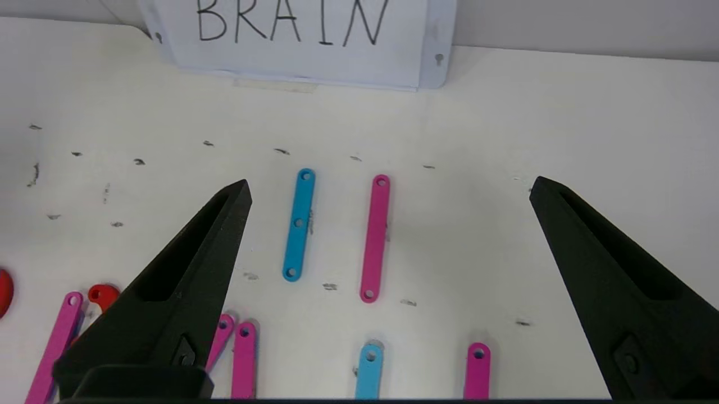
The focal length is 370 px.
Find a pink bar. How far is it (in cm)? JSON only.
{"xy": [380, 183], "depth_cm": 37.9}
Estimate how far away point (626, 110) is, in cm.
37.2
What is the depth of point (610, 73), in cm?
38.4
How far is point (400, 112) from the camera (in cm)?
40.1
